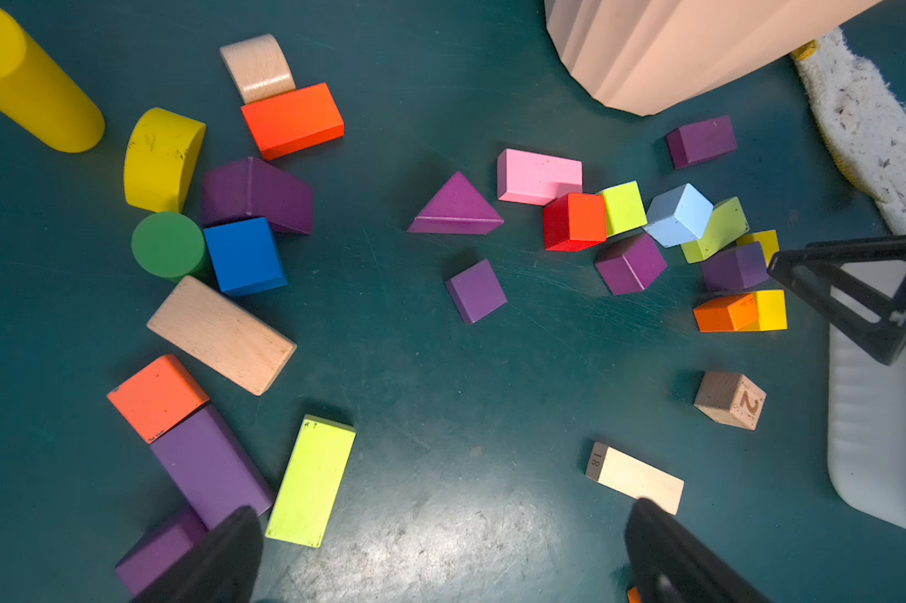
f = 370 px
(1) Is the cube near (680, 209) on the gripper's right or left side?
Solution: Right.
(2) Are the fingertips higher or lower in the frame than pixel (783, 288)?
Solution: Lower.
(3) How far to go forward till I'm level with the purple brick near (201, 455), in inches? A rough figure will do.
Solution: 3 inches.
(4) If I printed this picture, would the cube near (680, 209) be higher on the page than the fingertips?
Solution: Yes.
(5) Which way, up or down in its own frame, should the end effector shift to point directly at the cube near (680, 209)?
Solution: Up.
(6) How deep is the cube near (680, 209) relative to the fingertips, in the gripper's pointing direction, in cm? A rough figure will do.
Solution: 20 centimetres.
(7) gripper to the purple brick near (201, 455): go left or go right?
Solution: Left.
